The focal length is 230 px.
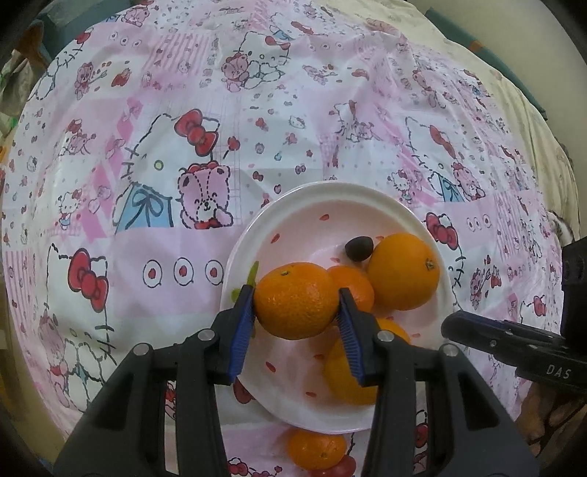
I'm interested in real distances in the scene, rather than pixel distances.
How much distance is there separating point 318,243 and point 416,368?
0.131 metres

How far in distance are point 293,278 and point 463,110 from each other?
46.4 cm

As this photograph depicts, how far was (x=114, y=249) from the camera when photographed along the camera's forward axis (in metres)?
0.124

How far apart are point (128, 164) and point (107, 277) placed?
9.9 cm

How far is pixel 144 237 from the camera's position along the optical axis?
0.133 m

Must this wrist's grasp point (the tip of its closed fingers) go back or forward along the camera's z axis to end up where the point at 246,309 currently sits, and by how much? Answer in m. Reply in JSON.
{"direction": "back", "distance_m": 0.035}

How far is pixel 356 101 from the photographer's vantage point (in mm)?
231

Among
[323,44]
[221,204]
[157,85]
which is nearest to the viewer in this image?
[221,204]

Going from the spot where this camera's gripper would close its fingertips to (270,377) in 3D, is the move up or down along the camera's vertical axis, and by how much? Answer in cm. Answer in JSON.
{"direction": "down", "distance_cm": 5.8}

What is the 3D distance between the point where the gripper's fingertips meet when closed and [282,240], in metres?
0.050

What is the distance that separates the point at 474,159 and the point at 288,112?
0.964 ft

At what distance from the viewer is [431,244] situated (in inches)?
7.31

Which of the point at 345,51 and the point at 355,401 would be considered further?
the point at 345,51

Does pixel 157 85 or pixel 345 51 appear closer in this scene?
pixel 157 85

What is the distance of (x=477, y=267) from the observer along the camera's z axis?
20.0cm

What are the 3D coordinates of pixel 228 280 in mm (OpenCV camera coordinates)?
(-42, 28, 137)

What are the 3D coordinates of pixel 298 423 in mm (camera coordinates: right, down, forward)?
(2, 121, 108)

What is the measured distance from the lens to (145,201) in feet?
0.465

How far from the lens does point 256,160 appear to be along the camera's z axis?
18.0cm

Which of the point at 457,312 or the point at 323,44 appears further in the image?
the point at 323,44

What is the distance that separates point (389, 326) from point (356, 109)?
0.231 m

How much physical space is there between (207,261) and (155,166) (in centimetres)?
9.3

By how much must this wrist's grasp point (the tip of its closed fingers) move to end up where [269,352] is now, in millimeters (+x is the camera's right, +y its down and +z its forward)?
(-17, 44, 7)

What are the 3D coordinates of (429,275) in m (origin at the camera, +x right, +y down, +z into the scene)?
(0.097, 0.029, 0.142)

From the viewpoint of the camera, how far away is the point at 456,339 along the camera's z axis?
4.76 inches

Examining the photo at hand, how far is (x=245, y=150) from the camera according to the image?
0.181 meters

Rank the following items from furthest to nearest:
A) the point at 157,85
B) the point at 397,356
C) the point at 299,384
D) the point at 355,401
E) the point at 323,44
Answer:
the point at 323,44, the point at 157,85, the point at 299,384, the point at 355,401, the point at 397,356
